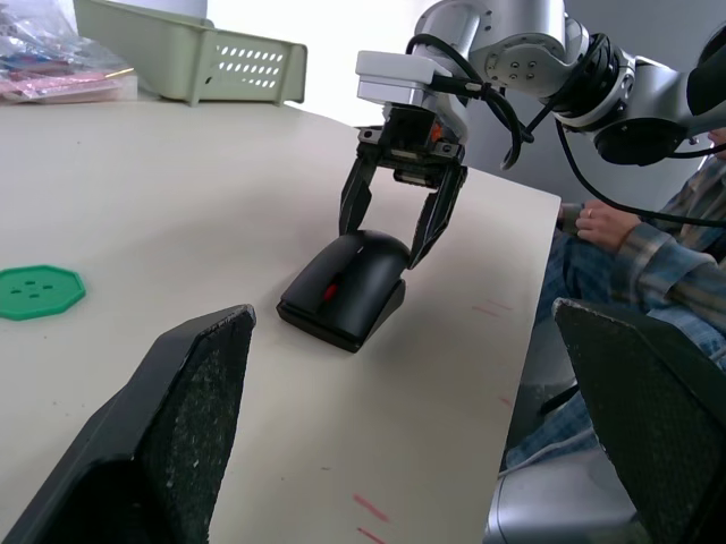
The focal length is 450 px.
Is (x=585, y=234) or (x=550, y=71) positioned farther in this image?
(x=585, y=234)

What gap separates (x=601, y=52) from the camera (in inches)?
13.07

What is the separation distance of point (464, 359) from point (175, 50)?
0.61 m

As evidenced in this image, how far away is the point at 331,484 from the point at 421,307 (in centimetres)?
16.1

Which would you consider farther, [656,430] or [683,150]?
[683,150]

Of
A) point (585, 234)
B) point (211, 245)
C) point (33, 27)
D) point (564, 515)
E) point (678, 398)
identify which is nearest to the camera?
point (678, 398)

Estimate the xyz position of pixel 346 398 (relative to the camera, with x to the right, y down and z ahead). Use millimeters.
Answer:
(-9, 63, 220)

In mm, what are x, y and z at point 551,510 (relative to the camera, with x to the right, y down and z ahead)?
(181, 231, 421)

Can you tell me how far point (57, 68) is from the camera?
1.789 ft

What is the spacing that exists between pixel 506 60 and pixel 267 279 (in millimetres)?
233

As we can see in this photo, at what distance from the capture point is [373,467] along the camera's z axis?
0.19 metres

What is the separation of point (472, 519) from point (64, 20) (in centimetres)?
82.1

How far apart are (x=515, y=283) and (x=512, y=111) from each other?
0.17 m

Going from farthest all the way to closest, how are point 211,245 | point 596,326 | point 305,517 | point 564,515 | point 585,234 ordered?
point 585,234, point 564,515, point 211,245, point 305,517, point 596,326

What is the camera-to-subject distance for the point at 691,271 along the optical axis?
76.5 centimetres

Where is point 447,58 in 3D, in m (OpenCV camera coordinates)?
(0.055, -0.142, 0.292)

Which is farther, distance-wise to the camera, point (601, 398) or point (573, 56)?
point (573, 56)

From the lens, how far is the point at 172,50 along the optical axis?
2.067 feet

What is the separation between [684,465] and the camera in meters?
0.06

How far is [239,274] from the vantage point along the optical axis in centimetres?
29.6

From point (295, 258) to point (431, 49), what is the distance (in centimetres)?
17.3

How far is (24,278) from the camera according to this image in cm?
23.3

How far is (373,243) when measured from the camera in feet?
0.99
